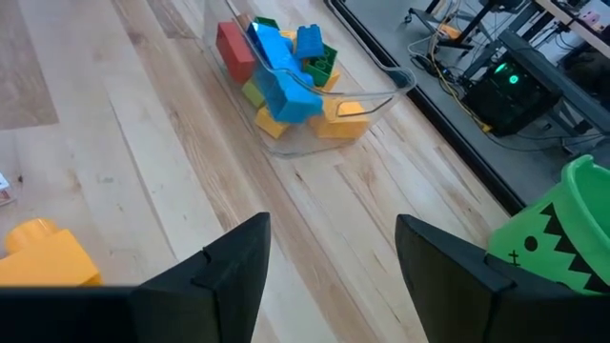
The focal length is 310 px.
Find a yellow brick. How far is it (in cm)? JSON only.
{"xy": [274, 128], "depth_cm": 34.8}
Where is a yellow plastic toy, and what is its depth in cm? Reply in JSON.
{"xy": [48, 261], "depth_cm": 18.3}
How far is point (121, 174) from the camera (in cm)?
26.2
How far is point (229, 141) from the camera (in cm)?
33.0
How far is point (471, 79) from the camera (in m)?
2.904
